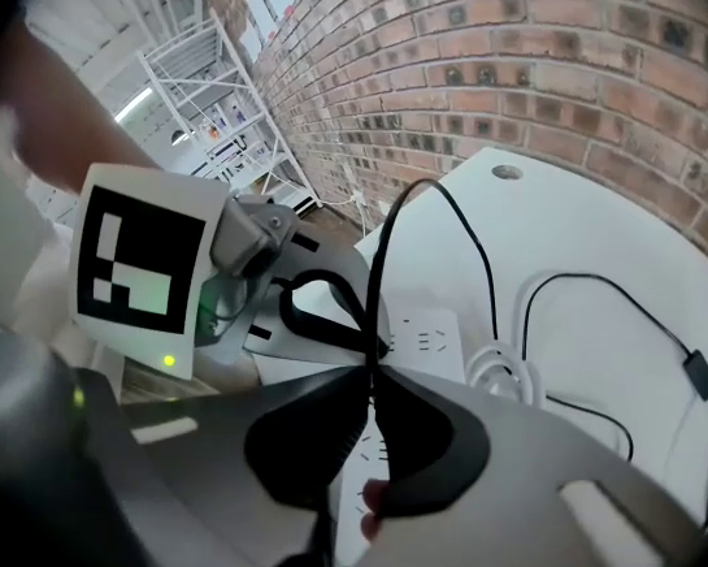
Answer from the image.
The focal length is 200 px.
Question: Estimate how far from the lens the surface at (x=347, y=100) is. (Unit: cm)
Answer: 55.5

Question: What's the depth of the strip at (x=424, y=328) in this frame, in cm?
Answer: 16.1

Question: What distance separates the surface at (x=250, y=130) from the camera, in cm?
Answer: 209.4

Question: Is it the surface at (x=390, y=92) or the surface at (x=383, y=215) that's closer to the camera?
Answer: surface at (x=390, y=92)

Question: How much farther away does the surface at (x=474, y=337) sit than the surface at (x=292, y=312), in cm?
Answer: 3.5

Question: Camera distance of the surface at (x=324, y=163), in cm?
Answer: 115.8

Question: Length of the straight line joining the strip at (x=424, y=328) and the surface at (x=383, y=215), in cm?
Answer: 95.0

